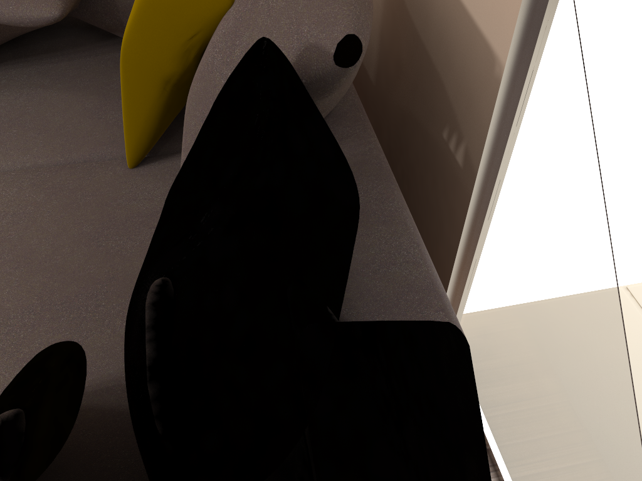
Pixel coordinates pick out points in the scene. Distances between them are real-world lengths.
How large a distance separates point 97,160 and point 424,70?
90cm

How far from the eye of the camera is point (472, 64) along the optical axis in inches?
45.7

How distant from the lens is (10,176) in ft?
4.68

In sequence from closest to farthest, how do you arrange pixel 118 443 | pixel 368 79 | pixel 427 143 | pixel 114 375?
pixel 118 443, pixel 114 375, pixel 427 143, pixel 368 79

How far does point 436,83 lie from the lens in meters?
1.38

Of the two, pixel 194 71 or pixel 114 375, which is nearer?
pixel 114 375

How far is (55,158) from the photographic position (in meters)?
1.49

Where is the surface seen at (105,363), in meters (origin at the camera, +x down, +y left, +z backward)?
(0.23, 0.40, -1.04)

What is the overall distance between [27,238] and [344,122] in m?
0.75

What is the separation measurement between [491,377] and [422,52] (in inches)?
33.5

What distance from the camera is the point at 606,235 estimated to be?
87 cm

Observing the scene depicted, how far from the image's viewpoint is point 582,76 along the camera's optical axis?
2.87ft

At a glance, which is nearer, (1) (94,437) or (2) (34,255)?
(1) (94,437)

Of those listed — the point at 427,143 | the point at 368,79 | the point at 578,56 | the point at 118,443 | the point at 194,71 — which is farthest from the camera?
the point at 368,79

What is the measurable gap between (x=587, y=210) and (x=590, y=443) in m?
0.43

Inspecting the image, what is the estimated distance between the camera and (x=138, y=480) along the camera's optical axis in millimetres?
908

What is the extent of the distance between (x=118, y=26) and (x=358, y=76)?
0.88m

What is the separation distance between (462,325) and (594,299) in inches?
25.5

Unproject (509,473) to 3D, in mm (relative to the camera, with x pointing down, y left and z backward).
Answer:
(583, -472, -1393)

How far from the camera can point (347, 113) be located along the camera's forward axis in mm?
1250

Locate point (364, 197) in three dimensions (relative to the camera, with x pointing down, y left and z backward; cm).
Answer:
(-8, -8, -106)

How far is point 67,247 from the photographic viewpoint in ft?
4.04

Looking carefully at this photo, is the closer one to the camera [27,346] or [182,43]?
[27,346]
